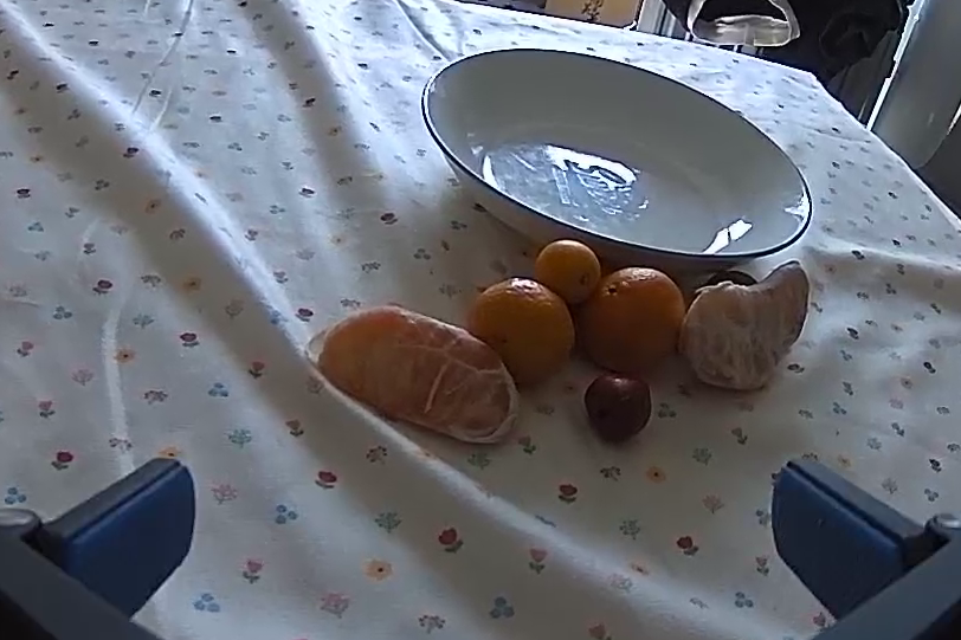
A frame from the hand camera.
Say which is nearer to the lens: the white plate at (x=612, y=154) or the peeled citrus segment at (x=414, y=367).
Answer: peeled citrus segment
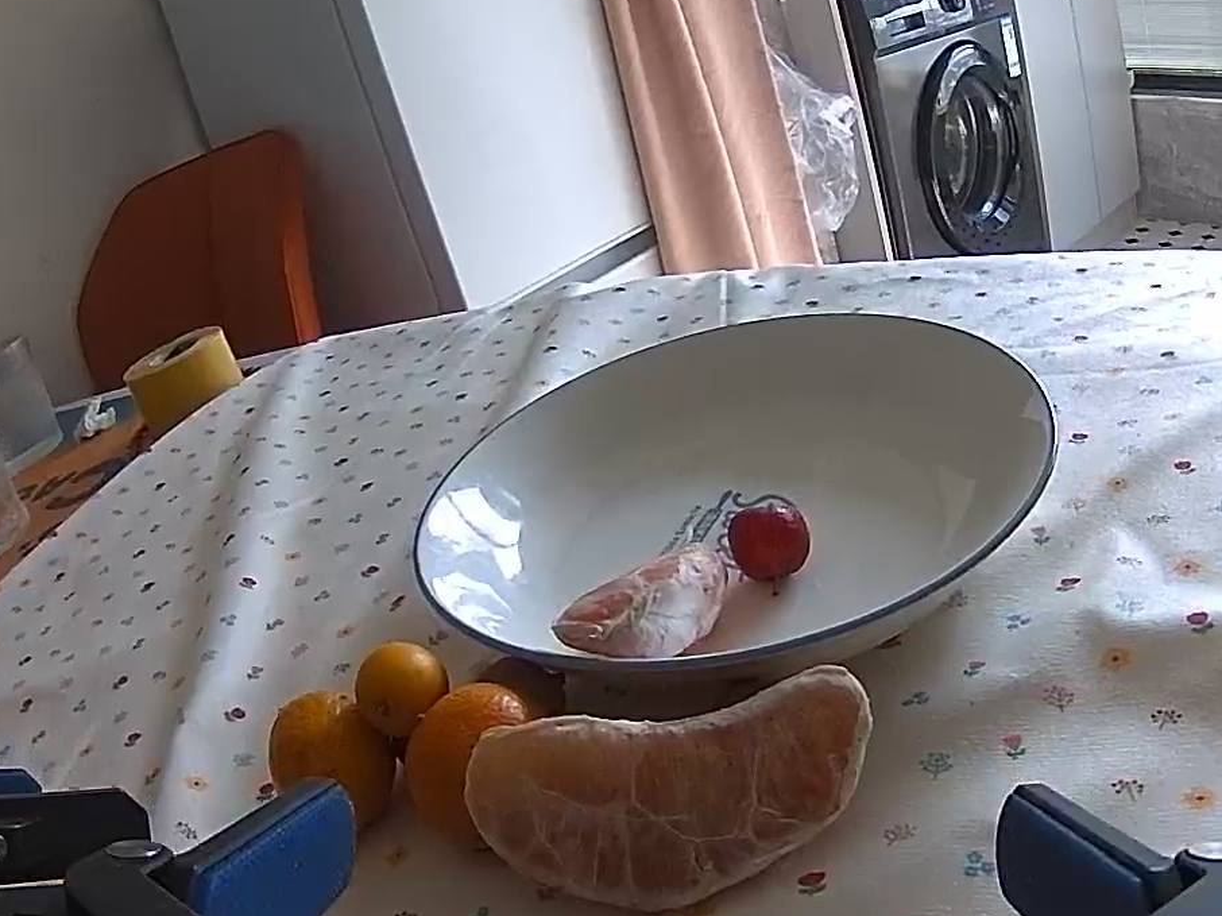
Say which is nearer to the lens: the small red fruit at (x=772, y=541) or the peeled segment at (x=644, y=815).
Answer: peeled segment
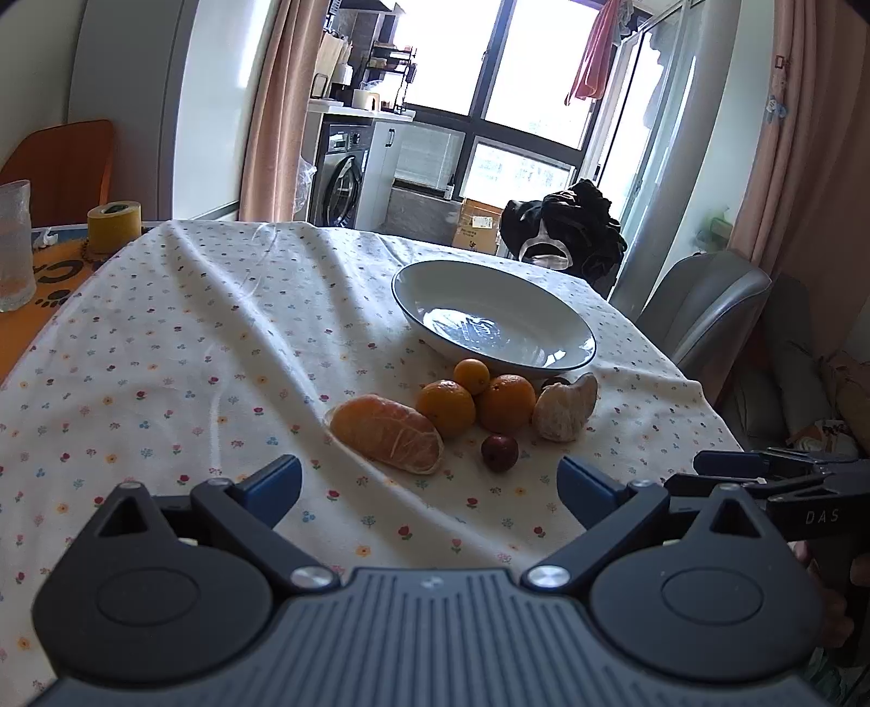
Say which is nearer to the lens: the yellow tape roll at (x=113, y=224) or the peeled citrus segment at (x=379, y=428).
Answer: peeled citrus segment
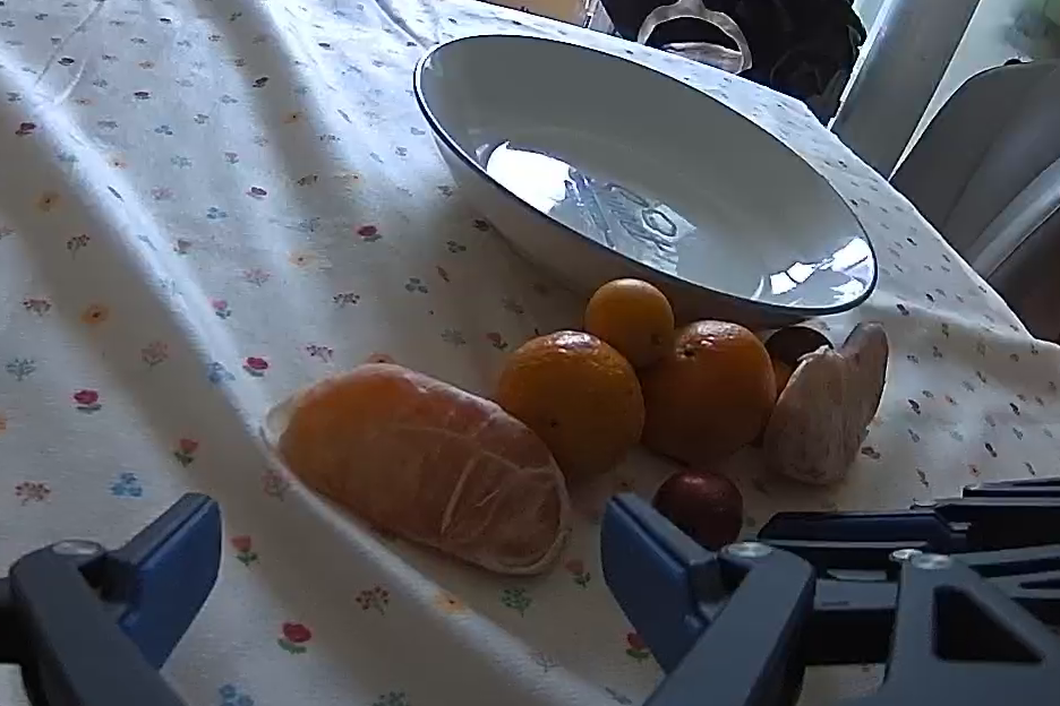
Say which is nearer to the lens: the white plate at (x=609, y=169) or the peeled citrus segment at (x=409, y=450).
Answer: peeled citrus segment
